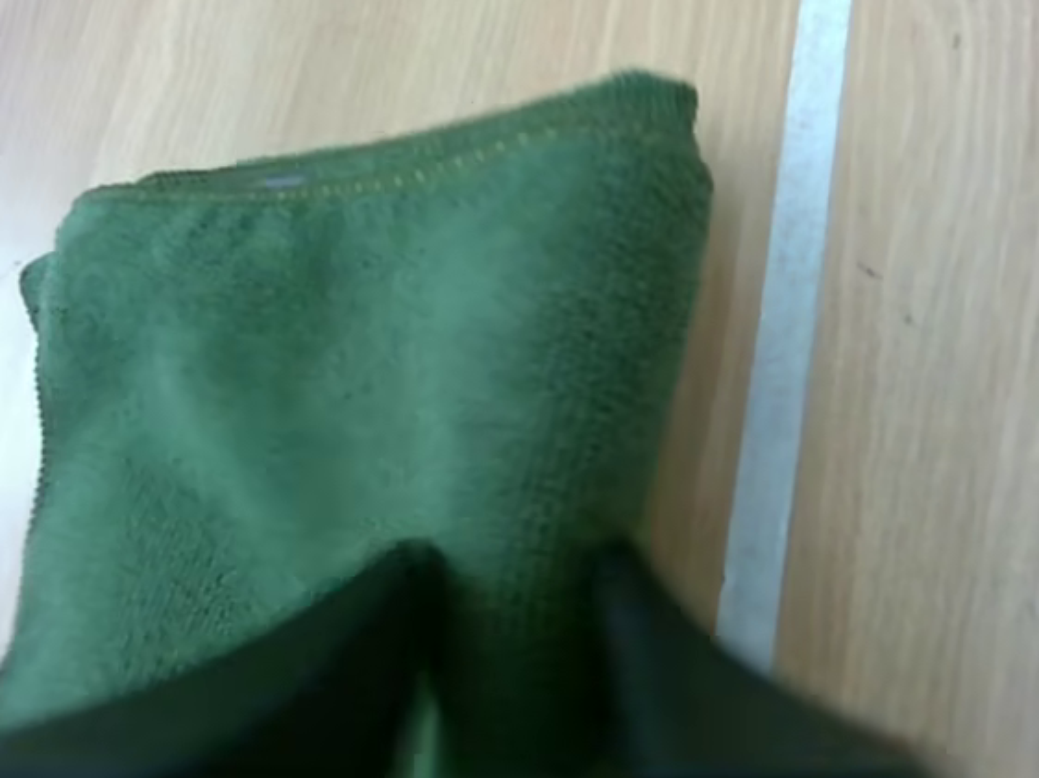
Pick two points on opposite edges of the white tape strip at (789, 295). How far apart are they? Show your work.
Actual span ≈ 1.2 cm
Endpoints: (763, 292), (818, 299)
Span in the image = √((818 − 763)² + (299 − 292)²) = 55 px
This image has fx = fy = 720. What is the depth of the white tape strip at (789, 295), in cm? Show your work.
Distance = focal length × actual span ÷ span in the image = 720 × 1.2 ÷ 55 = 15.7 cm
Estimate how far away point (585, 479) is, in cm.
11.4
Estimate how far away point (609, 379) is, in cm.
11.7
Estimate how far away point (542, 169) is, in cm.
12.2
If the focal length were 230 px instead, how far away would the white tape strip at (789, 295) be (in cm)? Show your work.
Distance = focal length × actual span ÷ span in the image = 230 × 1.2 ÷ 55 = 5.0 cm
